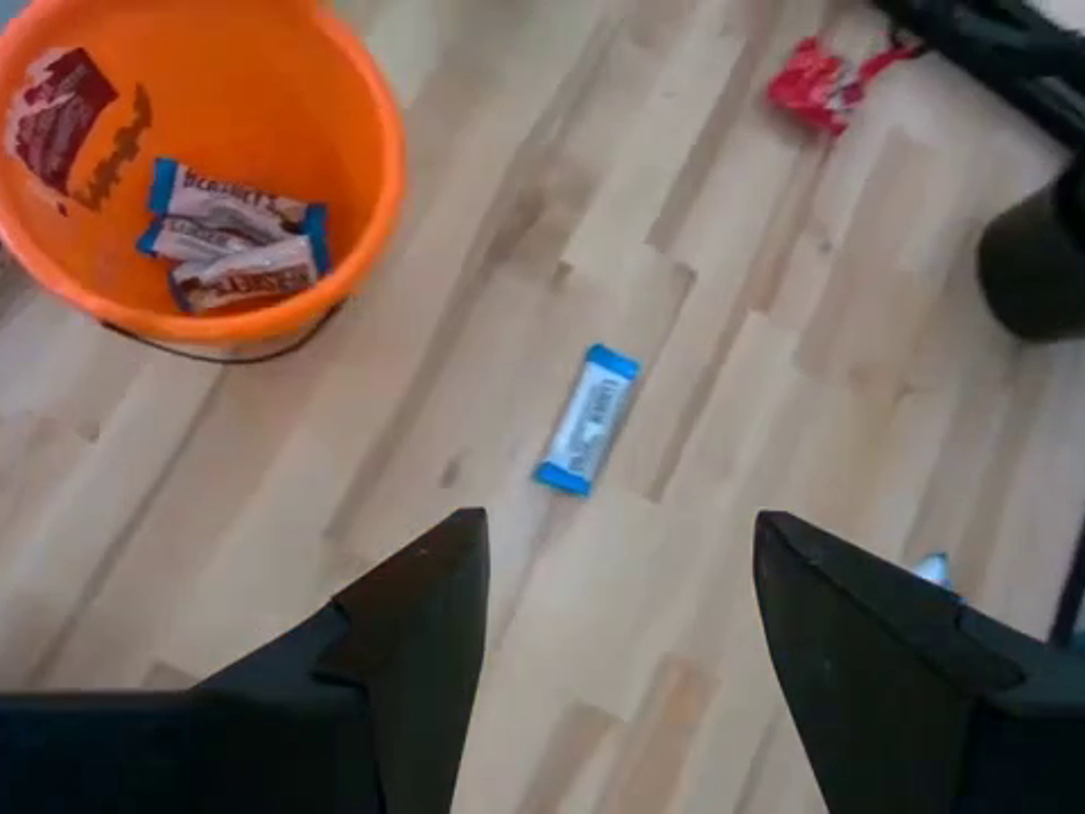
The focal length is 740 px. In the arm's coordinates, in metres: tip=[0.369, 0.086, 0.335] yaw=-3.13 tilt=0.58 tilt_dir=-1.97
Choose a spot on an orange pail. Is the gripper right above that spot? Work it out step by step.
Orange pail: pixel (179, 157)
Where the gripper would land: (434, 546)
Offset right in the picture ≈ -0.149 m
Offset up in the picture ≈ 0.210 m
Picture right, in the arm's axes = (cos(yaw), sin(yaw)) = (cos(-3.13), sin(-3.13)) = (-1.000, -0.012)
Picture up, in the arm's axes = (-sin(yaw), cos(yaw)) = (0.012, -1.000)
Move = offset right * picture right + offset up * picture up = -0.149 * (-1.000, -0.012) + 0.210 * (0.012, -1.000) = (0.152, -0.208) m
Target = tip + move = (0.369, 0.086) + (0.152, -0.208) = (0.521, -0.122) m
Length of the move = sqrt(0.152^2 + (-0.208)^2) = 0.258 m
Lined up (within 0.02 m)? 0.258 >= 0.02, so no
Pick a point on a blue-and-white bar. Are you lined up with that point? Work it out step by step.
Blue-and-white bar: pixel (586, 419)
Where the gripper would land: (434, 546)
Offset right in the picture ≈ 0.090 m
Offset up in the picture ≈ 0.078 m
Picture right, in the arm's axes = (cos(yaw), sin(yaw)) = (cos(-3.13), sin(-3.13)) = (-1.000, -0.012)
Picture up, in the arm's axes = (-sin(yaw), cos(yaw)) = (0.012, -1.000)
Move = offset right * picture right + offset up * picture up = 0.090 * (-1.000, -0.012) + 0.078 * (0.012, -1.000) = (-0.089, -0.079) m
Target = tip + move = (0.369, 0.086) + (-0.089, -0.079) = (0.280, 0.007) m
Length of the move = sqrt((-0.089)^2 + (-0.079)^2) = 0.119 m
Lined up (within 0.02 m)? 0.119 >= 0.02, so no
